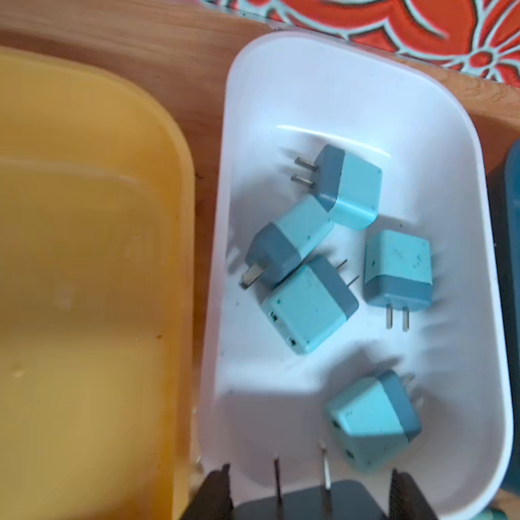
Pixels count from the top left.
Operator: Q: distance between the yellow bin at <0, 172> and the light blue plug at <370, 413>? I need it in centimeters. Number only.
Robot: 24
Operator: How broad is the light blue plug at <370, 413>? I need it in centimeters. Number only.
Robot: 5
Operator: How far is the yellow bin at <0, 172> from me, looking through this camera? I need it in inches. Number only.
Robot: 7
